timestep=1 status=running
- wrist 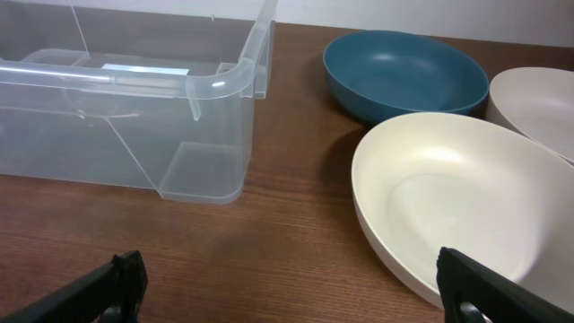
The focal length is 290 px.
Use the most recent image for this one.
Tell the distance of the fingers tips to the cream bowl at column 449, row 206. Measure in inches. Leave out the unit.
9.4
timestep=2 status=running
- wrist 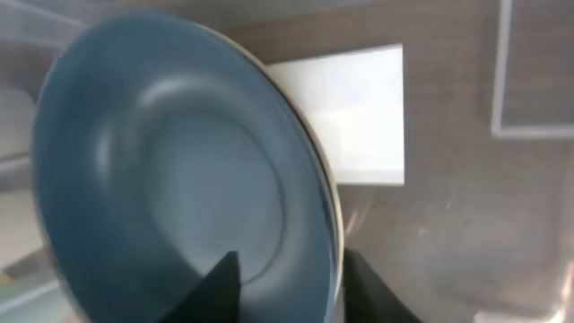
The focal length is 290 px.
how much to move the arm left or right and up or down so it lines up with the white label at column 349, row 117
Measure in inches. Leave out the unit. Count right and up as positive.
1.4, 1.0
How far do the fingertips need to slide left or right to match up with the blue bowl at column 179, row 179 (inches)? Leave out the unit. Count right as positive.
-3.0
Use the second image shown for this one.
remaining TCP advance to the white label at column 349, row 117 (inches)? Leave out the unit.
3.3
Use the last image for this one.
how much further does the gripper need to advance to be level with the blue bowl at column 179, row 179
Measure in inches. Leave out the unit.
4.4
